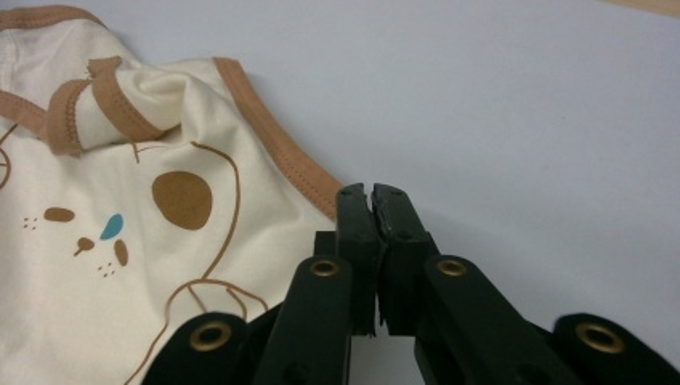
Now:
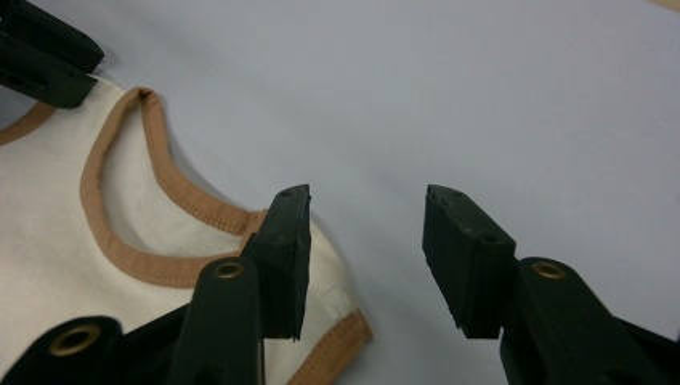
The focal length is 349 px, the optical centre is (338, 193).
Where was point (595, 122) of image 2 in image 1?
[453, 108]
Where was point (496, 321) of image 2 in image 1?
on the gripper
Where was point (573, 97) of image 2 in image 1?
[429, 87]
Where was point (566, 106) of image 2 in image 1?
[424, 98]
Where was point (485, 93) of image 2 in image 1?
[342, 102]
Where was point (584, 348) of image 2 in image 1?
on the gripper
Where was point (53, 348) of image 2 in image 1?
on the gripper
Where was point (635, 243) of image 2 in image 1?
[502, 223]
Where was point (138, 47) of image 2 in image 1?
out of view
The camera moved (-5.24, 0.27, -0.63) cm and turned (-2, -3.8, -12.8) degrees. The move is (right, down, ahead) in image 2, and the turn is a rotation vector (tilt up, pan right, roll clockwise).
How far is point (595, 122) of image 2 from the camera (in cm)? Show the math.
Same point in image 1: (453, 108)
Lens distortion: small
Corrected for the turn = (453, 108) rotated by (2, 3.8, 12.8) degrees = (498, 124)
Parallax in x = 498 − 595 = -97 px
Pixels from centre = 498 − 338 = 160 px
Depth = (focal length × move right − pixels from centre × move ahead) ÷ parallax = (349 × (-5.24) − 160 × (-0.63)) ÷ (-97) = (-1828.76 − (-100.8)) ÷ (-97) = -1727.96 ÷ (-97) = 17.8 cm
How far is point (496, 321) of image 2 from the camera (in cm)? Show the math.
Same point in image 1: it moves with the camera, so can't triangulate
Depth by eye ≈ 7.5 cm
